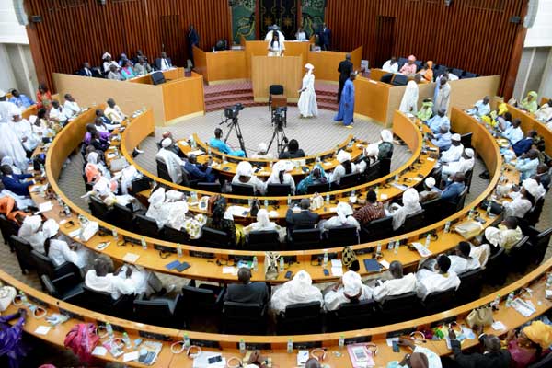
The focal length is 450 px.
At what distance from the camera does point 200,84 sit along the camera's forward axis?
49.1 ft

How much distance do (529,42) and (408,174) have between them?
26.3ft

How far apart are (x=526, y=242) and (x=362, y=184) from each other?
132 inches

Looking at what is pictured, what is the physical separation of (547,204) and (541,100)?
5.27 metres

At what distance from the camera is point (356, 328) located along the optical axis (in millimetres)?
6121

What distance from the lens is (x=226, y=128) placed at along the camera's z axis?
1447cm

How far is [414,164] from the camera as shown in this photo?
10.2 meters

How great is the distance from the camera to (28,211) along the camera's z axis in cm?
845

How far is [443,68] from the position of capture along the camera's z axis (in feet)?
52.2

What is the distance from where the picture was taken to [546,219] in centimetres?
962

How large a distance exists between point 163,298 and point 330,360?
276 cm

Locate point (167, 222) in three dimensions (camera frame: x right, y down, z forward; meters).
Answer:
(-1.89, 0.67, 7.93)

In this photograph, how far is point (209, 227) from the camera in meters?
7.75

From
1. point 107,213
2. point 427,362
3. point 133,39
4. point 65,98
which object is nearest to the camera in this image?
point 427,362

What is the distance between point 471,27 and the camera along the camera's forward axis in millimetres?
15594

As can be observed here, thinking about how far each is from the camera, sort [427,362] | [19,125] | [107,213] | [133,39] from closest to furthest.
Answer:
[427,362] → [107,213] → [19,125] → [133,39]

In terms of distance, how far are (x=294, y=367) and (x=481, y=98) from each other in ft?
42.3

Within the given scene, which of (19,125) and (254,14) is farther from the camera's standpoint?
(254,14)

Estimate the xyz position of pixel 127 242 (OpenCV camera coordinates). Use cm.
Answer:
(-243, 96, 741)

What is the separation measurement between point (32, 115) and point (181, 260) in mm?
8395

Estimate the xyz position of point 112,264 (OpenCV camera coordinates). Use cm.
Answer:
(-250, 123, 692)

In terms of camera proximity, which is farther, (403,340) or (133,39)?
(133,39)
